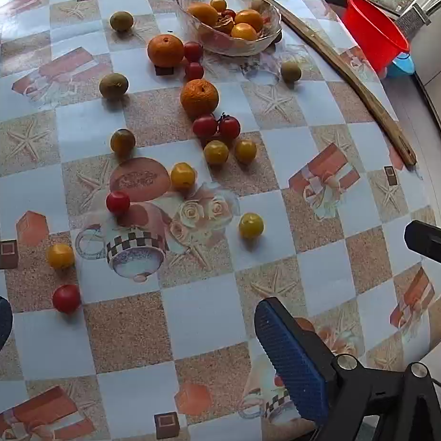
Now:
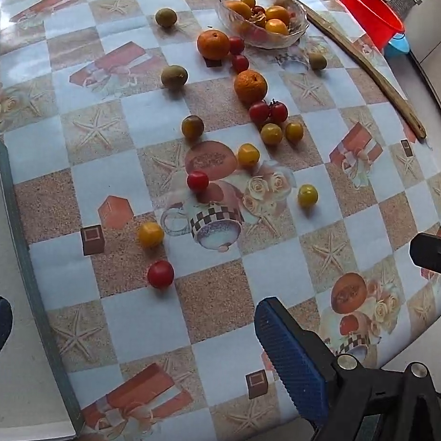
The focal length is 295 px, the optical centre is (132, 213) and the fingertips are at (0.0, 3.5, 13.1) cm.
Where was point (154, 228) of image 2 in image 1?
[63, 250]
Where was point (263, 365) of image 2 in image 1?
[175, 407]
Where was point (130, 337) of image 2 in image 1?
[36, 356]
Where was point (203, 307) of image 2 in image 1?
[112, 338]
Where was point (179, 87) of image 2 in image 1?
[119, 97]
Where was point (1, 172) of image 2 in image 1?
out of view
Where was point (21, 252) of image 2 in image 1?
out of view
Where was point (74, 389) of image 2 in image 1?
out of view
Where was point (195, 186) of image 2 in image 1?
[115, 207]
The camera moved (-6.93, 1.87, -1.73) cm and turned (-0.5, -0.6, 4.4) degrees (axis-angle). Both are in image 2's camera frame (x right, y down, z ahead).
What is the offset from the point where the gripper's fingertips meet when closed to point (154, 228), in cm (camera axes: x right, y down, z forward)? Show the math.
Same point in image 1: (63, 250)
Lens distortion: small
Corrected for the turn = (63, 250) rotated by (0.5, 0.6, -4.4) degrees = (69, 252)
Disparity in x = 69 - 154 = -85 px
Pixels from centre = 69 - 132 = -63 px
Depth = (focal length · move right - pixels from centre · move ahead) / disparity = (295 · (-6.93) - (-63) · (-1.73)) / (-85) = (-2044.35 - 108.99) / (-85) = -2153.34 / (-85) = 25.3 cm
Right of the camera = (x - centre x) · depth / focal length = (154 - 132) · 25.3 / 295 = 1.9 cm
Down from the camera = (y - centre y) · depth / focal length = (228 - 213) · 25.3 / 295 = 1.3 cm
Offset = (right, down, depth) - fingertips = (1.9, 1.3, 25.3) - (0.0, 3.5, 13.1) = (1.9, -2.2, 12.2) cm
Is that point where the fingertips would close? no
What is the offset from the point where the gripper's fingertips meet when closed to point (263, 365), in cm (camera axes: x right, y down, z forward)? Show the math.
Same point in image 1: (175, 407)
Lens distortion: too large to triangulate
Depth ≈ 22.7 cm
Right of the camera ≈ 12.0 cm
Down from the camera ≈ 13.9 cm
Offset = (right, down, depth) - fingertips = (12.0, 13.9, 22.7) - (0.0, 3.5, 13.1) = (12.0, 10.4, 9.6) cm
Is that point where the fingertips would close? no
